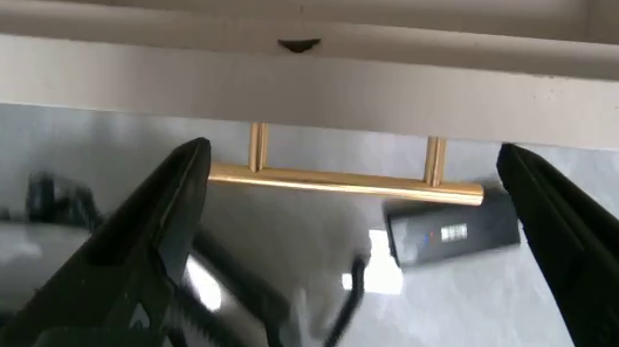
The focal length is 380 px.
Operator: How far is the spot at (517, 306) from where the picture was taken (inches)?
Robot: 29 in.
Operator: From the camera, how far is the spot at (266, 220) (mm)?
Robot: 718 mm.
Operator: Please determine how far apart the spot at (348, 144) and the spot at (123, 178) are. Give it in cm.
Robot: 41 cm.
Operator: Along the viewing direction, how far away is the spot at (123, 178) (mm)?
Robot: 706 mm.
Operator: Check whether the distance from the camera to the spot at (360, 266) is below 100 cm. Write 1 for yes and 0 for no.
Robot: 1
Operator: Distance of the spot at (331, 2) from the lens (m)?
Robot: 0.27 m.
